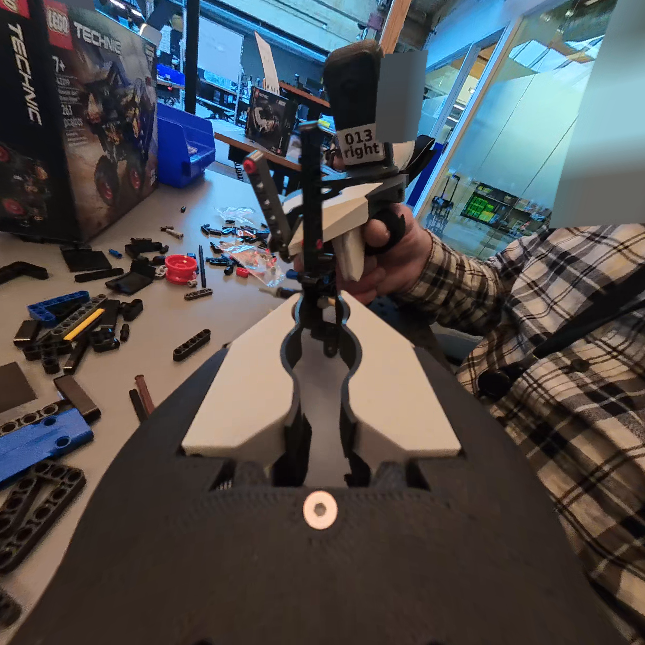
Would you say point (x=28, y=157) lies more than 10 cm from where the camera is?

yes

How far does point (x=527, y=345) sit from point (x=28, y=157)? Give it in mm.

498 mm

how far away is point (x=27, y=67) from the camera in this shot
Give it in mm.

200 mm

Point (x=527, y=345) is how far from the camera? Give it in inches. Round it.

11 in

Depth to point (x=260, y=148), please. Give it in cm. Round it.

156 cm

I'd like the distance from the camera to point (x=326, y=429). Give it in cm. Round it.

21 cm

